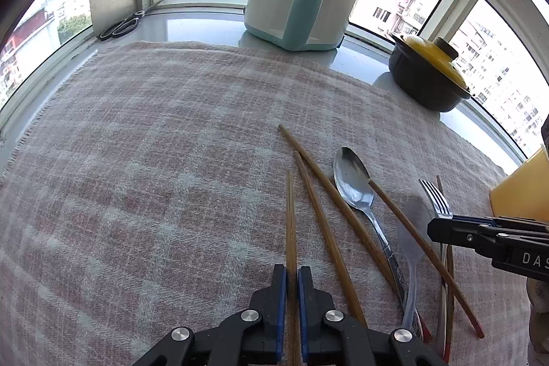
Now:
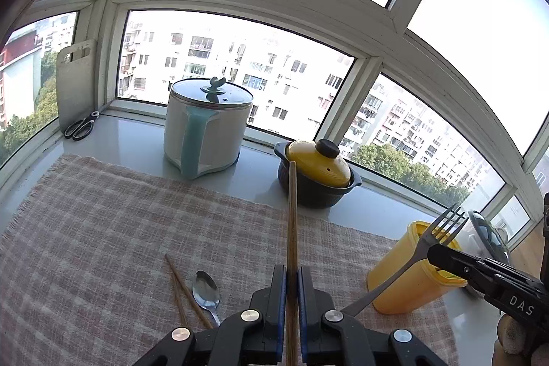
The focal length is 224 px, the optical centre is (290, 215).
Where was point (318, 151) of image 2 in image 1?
[438, 46]
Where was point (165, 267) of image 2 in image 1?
[281, 143]
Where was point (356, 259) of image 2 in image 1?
[478, 173]
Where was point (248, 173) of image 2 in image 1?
[353, 61]
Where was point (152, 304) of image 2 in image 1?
[263, 203]
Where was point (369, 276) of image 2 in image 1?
[492, 194]
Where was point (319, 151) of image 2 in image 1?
[439, 47]
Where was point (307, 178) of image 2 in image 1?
[434, 67]
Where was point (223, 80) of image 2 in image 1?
out of view
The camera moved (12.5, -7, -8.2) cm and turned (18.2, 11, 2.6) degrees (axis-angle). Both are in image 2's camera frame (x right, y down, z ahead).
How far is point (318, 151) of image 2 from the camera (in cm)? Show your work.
Match in image 1: (438, 46)
Lens distortion: too large to triangulate
Depth by eye ≈ 42.6 cm
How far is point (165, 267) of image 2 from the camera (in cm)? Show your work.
Match in image 1: (281, 143)
Lens distortion: too large to triangulate
Depth by eye ≈ 26.3 cm
